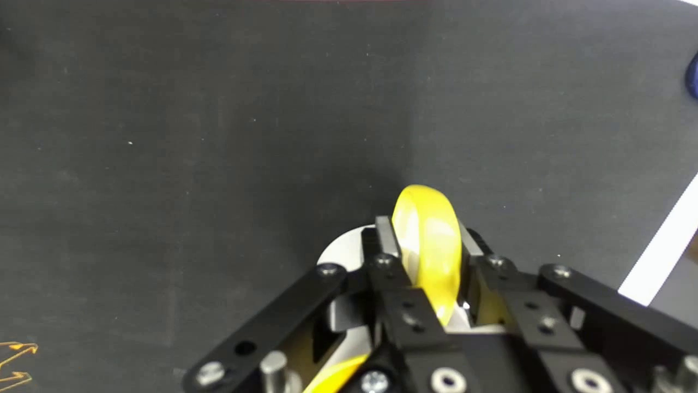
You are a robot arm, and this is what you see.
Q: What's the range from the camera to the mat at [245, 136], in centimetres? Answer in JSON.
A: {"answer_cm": 19.5}
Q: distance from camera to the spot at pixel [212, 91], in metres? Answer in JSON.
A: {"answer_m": 0.186}
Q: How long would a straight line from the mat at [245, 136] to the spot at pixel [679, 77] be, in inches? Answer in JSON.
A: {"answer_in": 8.5}
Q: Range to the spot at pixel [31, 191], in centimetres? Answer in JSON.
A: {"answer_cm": 20.9}
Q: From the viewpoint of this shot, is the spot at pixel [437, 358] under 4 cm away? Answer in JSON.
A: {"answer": false}
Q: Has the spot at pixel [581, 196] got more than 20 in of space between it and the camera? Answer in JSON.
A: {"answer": false}
